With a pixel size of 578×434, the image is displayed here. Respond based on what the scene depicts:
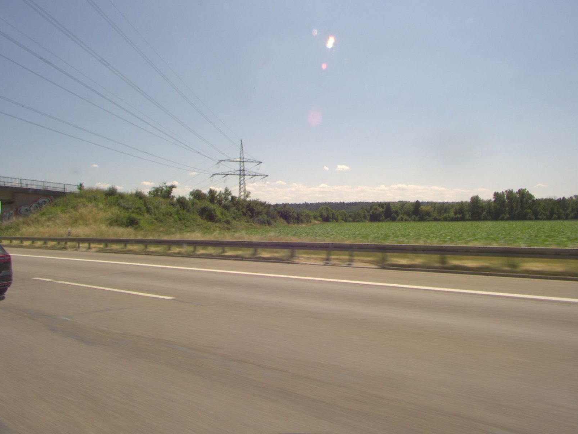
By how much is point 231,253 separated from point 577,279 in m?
13.2

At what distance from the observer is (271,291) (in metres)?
8.27

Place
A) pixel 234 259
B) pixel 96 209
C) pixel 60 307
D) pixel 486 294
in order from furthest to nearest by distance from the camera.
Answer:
pixel 96 209 → pixel 234 259 → pixel 486 294 → pixel 60 307

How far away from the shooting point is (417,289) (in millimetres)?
8241

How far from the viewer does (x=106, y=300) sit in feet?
24.4

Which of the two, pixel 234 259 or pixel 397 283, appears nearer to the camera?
pixel 397 283

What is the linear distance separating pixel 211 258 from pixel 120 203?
3697 centimetres

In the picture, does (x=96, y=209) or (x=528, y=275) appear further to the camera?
(x=96, y=209)

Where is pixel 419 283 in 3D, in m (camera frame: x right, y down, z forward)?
(3.42, 1.68, 9.23)

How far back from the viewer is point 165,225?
155ft

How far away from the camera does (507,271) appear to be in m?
10.4

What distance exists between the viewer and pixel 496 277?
10.4 metres

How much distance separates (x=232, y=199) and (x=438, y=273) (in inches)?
2733

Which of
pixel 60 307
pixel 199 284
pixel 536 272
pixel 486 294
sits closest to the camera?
pixel 60 307

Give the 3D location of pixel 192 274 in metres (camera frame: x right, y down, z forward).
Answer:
(-3.09, 1.77, 11.38)

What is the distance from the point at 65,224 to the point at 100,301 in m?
37.4

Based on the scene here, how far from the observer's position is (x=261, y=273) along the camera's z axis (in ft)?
37.0

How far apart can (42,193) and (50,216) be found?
6331 millimetres

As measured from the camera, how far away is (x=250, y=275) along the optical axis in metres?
11.0

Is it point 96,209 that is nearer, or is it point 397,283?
point 397,283

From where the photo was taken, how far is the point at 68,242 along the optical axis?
25.6 meters

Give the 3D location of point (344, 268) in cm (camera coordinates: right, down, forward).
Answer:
(197, 177, 1260)

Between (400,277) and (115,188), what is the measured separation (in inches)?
1898
